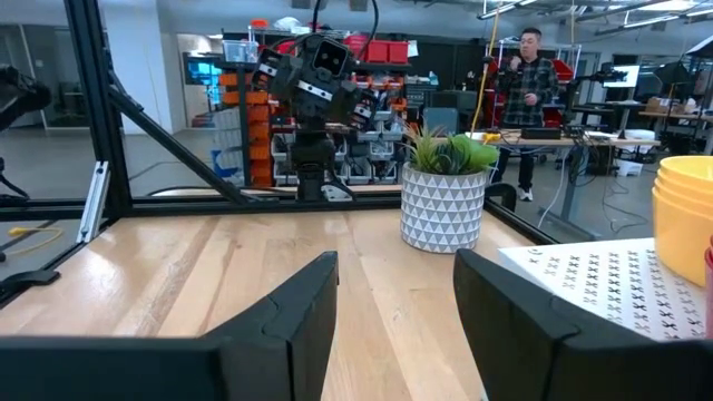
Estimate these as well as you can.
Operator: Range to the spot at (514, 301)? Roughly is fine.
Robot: 7 cm.
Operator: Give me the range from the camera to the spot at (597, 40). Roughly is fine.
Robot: 458 cm.
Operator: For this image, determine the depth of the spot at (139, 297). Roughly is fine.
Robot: 42 cm.
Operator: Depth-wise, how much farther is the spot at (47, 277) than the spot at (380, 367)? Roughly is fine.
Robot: 12 cm.
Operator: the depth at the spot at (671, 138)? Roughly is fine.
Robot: 451 cm.
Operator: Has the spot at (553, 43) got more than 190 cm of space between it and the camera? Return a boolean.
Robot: True
